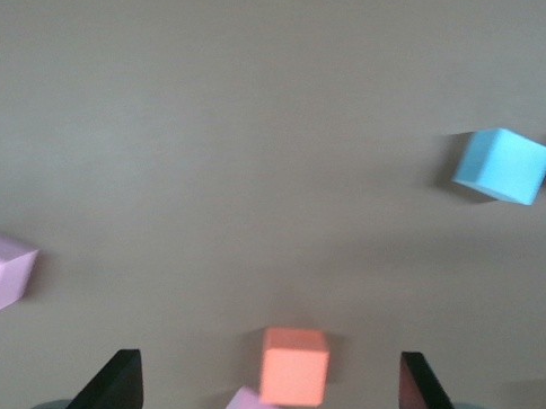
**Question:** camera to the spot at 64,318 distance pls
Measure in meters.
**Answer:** I'd estimate 0.504 meters.

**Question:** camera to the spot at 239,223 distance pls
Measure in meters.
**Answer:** I'd estimate 0.490 meters.

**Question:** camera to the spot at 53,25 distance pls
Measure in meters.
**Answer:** I'd estimate 0.468 meters.

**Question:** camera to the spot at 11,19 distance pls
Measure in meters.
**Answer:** I'd estimate 0.468 meters.

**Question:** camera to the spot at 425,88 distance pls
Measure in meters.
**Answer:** I'd estimate 0.472 meters.

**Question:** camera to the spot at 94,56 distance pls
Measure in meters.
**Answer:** I'd estimate 0.471 meters.

